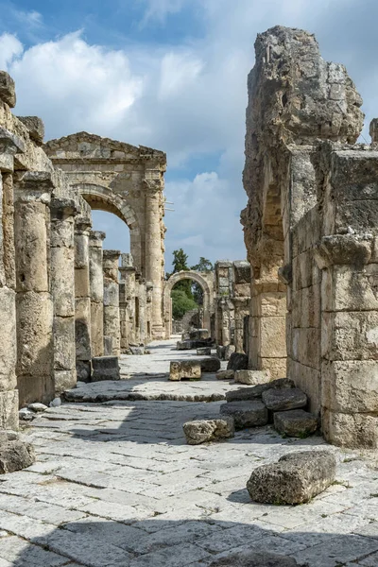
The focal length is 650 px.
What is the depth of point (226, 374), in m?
13.309
